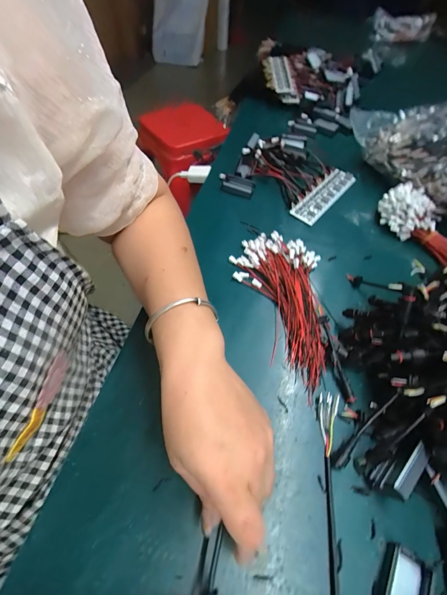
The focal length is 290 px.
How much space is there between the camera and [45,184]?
6.41 inches

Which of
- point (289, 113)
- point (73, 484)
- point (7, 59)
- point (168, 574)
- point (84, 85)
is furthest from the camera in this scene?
point (289, 113)

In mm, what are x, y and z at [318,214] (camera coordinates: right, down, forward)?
(152, -134, 462)

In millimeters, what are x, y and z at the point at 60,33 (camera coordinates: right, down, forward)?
(-86, -140, 153)

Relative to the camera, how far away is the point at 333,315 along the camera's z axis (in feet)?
1.166

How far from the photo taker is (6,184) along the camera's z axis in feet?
0.490

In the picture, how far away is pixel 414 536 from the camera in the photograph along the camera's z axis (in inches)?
9.13

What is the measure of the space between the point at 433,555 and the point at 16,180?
38.6 cm

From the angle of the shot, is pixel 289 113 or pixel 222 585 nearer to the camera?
pixel 222 585

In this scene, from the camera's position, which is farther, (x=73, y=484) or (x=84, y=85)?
(x=73, y=484)

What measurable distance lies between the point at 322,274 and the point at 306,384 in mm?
163

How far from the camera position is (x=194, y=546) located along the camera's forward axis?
0.725 ft

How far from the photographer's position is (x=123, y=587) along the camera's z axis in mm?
207

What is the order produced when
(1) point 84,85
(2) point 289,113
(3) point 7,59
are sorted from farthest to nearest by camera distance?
(2) point 289,113 > (1) point 84,85 > (3) point 7,59

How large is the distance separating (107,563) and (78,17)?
1.175 feet

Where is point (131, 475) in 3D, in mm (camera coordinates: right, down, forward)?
(-76, 149, 240)

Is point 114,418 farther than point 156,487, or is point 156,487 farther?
point 114,418

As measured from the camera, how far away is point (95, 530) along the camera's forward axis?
0.729 feet

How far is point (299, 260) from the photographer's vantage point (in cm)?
38.5

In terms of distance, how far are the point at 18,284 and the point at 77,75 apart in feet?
0.408

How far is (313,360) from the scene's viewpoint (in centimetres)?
31.1

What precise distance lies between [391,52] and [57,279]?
1.314m

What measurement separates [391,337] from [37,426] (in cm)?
31.2
